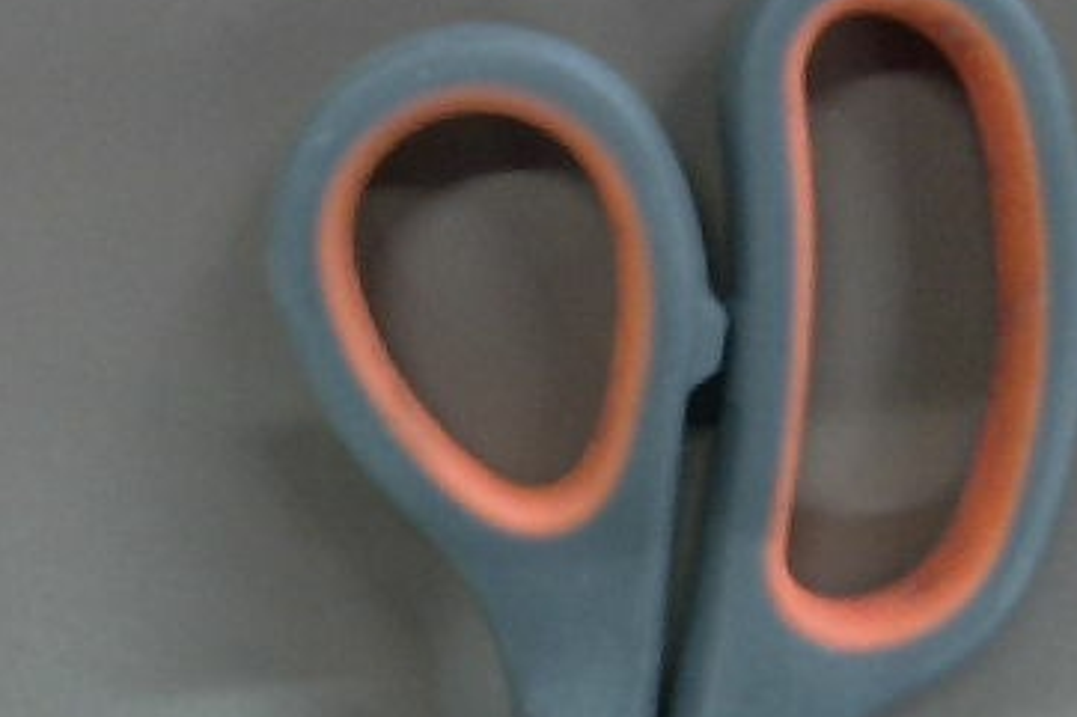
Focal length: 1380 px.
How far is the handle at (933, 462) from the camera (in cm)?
14.4
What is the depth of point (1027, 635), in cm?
14.8
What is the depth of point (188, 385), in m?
0.14
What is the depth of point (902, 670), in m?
0.14
